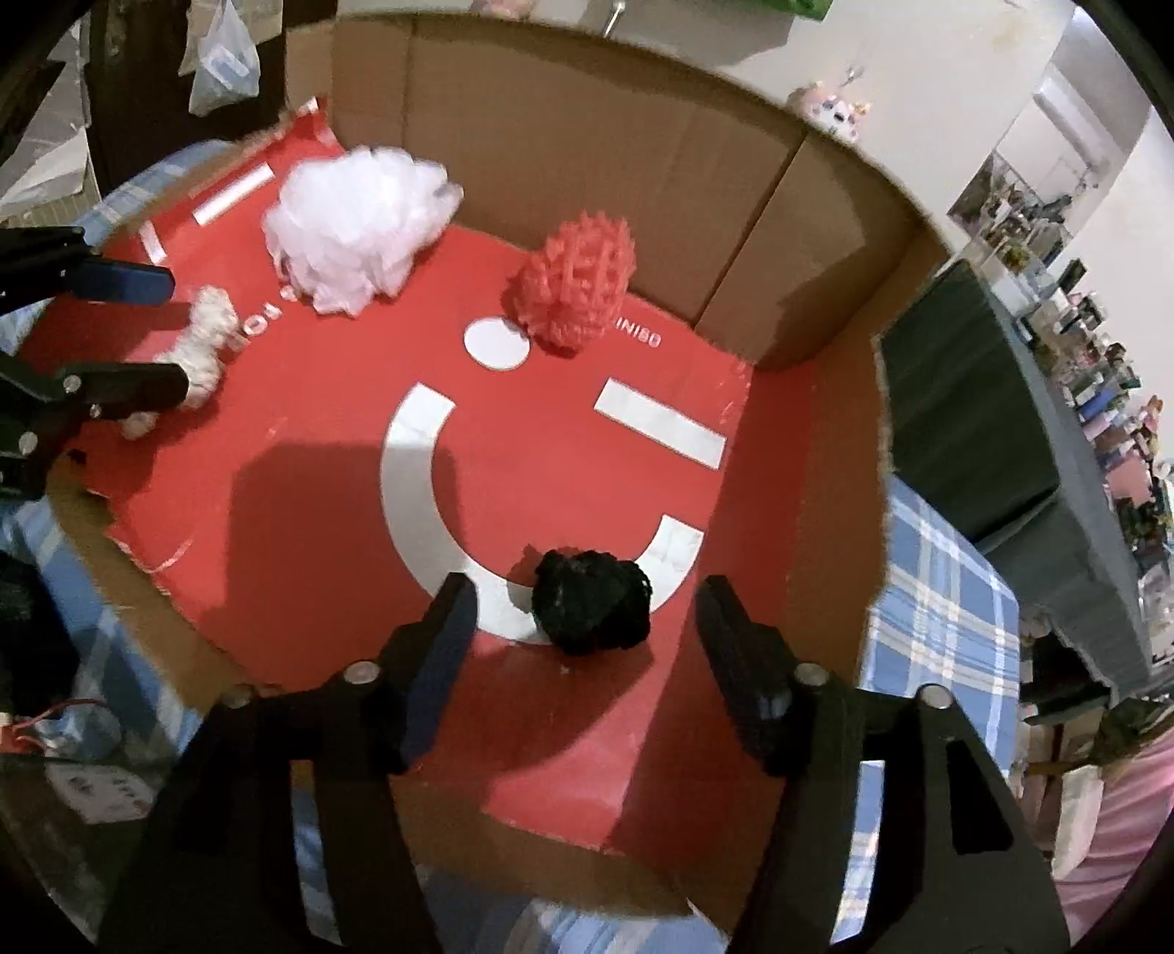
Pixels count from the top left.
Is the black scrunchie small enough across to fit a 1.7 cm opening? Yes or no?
No.
